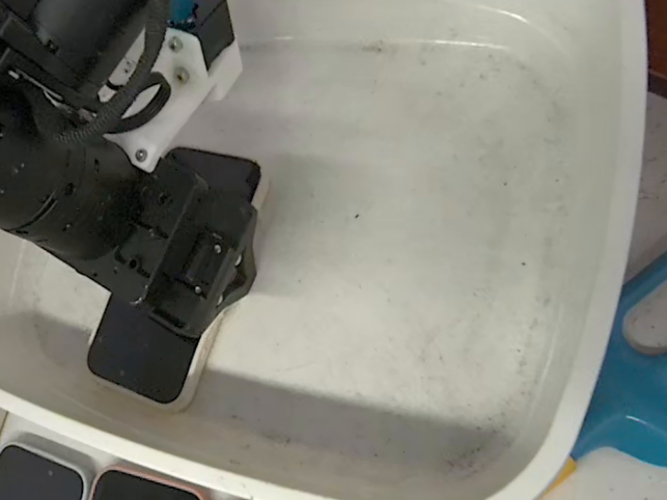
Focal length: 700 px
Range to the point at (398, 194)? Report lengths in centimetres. About 41.2 cm.
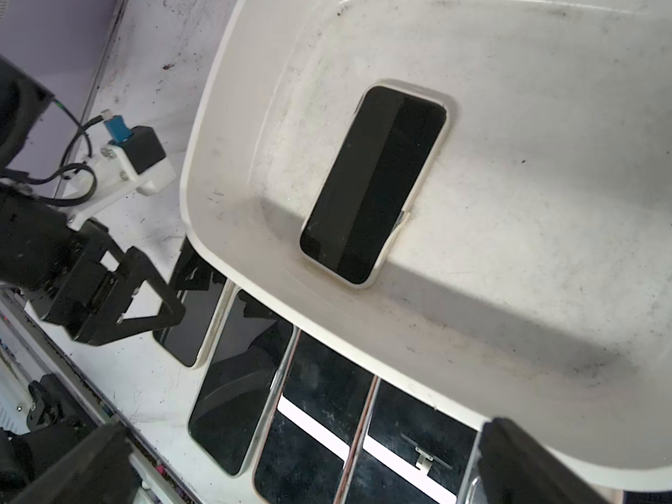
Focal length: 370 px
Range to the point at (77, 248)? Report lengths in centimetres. About 24.1 cm.
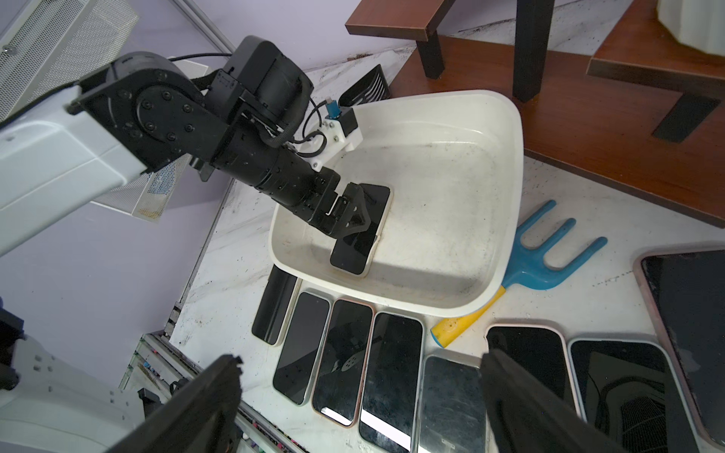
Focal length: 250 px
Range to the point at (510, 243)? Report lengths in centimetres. About 26.2 cm.
